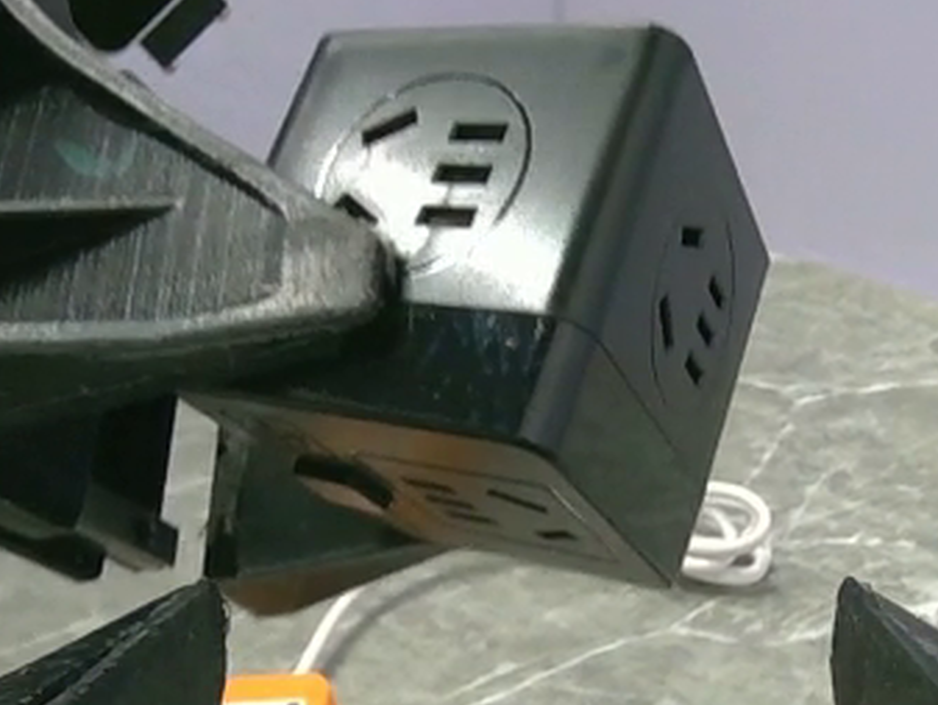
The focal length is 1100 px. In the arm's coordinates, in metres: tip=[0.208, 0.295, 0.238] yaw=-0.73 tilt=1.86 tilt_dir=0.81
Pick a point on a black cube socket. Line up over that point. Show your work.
Black cube socket: pixel (533, 408)
Going straight down, the gripper lands at: (518, 615)
Offset right in the image ≈ 0.006 m
Offset up in the image ≈ -0.007 m (as if seen from straight overhead; perspective puts the point's pixel above the landing spot)
Image right, in the arm's axes = (cos(yaw), sin(yaw)) = (cos(-0.73), sin(-0.73)) = (0.745, -0.667)
Image up, in the arm's axes = (-sin(yaw), cos(yaw)) = (0.667, 0.745)
Move = offset right × image right + offset up × image up = 0.006 × (0.745, -0.667) + (-0.007) × (0.667, 0.745) = (0.000, -0.009) m
Goal = tip + move = (0.208, 0.295) + (0.000, -0.009) = (0.208, 0.286) m
Length of the move = √(0.000² + (-0.009)²) = 0.009 m
Already lined up (within 0.02 m)? 0.009 < 0.02, so yes
